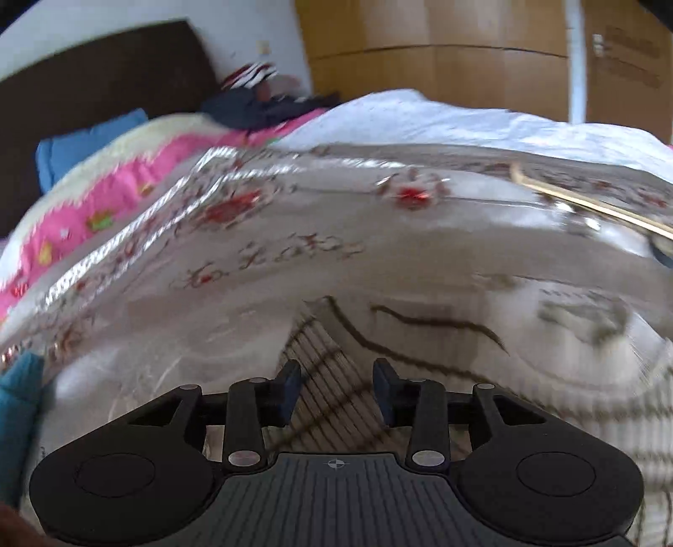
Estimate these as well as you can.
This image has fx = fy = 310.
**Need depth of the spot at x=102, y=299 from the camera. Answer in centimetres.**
33 centimetres

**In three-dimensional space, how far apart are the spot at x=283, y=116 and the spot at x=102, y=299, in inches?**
29 inches

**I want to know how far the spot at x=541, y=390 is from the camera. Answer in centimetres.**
15 centimetres

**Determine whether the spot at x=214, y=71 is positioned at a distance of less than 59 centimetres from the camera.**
no

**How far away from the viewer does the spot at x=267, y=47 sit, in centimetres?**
134 centimetres

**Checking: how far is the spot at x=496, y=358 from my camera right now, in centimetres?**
17 centimetres

